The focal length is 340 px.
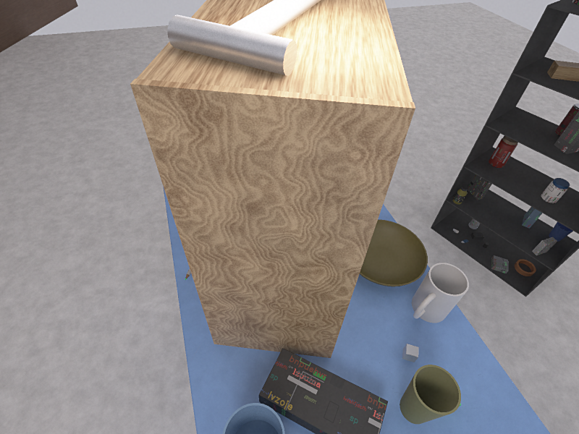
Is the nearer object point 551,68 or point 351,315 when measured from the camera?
point 351,315

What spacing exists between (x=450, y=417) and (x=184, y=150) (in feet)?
1.945

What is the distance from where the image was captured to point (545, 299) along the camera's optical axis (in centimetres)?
175.1

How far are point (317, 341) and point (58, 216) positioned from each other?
202.7 cm

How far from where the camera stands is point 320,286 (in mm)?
446

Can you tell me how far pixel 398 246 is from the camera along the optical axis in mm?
792

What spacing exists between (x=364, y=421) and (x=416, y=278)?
0.978ft

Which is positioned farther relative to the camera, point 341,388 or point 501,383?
point 501,383

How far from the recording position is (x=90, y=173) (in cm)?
227.9

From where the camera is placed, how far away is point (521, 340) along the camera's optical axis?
1597 mm

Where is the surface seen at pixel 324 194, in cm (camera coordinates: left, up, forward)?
(-3.4, 2.1, 32.5)

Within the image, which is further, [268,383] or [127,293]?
[127,293]

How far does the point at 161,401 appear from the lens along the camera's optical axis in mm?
1369

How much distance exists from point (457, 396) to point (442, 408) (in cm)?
4.4

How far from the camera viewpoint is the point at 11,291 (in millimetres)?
1672

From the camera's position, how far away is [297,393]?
541 mm

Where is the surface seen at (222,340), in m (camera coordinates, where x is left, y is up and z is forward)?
(0.121, -0.223, 0.614)

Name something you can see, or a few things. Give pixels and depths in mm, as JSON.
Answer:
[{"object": "hammer", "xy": [242, 40], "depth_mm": 269}, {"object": "cup", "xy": [432, 393], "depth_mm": 550}, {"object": "box", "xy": [320, 398], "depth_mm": 537}, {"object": "bowl", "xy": [394, 256], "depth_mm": 778}]
